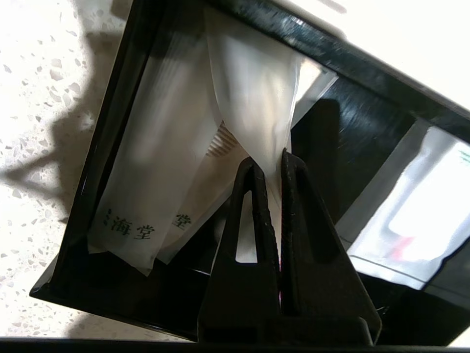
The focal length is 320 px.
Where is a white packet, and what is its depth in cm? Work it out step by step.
Location: (174, 120)
Endpoints: (125, 261), (202, 36)
Apparent span = sqrt((202 - 125)^2 + (261 - 36)^2) = 238 px
Physical span: about 11.1 cm
Distance from the camera = focal length * physical span / apparent span = 320 * 11.1 / 238 = 14.9 cm
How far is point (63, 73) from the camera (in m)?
0.15
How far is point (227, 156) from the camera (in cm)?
15.0
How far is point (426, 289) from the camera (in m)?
0.19
